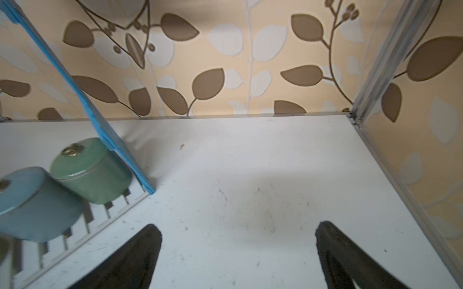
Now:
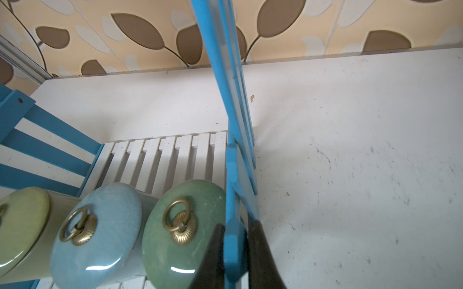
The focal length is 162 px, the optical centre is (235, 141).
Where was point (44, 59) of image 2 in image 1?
[1, 105]
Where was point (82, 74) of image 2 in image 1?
[38, 119]
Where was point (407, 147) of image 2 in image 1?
[284, 187]
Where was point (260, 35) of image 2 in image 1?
[196, 98]
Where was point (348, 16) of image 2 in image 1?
[255, 90]
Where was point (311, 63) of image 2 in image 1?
[234, 120]
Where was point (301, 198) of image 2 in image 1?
[196, 231]
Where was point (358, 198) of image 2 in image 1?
[240, 230]
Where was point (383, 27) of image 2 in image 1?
[282, 99]
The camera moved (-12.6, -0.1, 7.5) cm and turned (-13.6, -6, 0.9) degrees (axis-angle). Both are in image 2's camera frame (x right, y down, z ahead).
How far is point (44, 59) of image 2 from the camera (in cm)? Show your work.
In image 1: (1, 105)
Lens distortion: small, but non-square pixels can throw off triangulation
Depth by eye: about 47.0 cm
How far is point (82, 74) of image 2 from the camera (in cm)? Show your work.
In image 1: (38, 119)
Lens distortion: small, but non-square pixels can throw off triangulation
Depth by eye: about 49.5 cm
